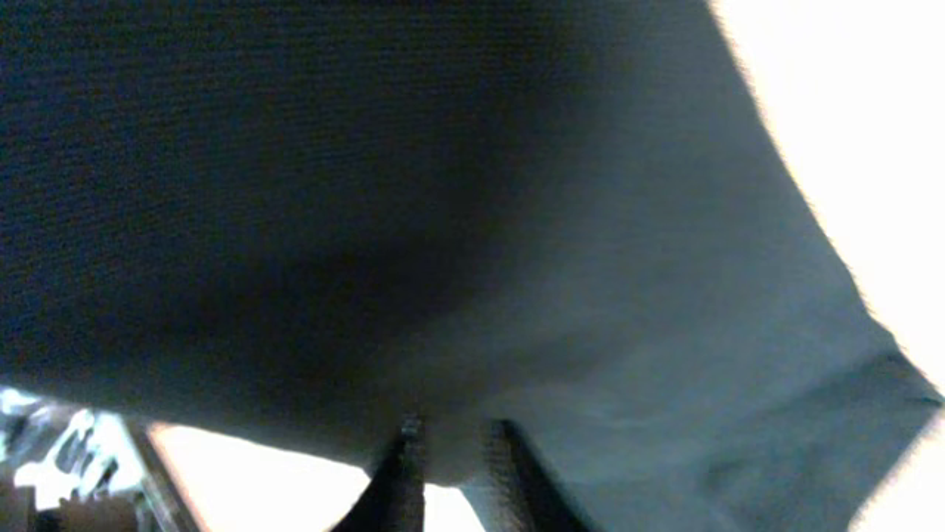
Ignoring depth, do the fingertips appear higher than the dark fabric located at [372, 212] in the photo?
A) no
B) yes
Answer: A
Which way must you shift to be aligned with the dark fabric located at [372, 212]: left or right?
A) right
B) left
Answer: B
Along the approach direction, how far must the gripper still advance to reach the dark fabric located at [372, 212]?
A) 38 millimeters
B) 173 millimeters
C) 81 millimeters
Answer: A
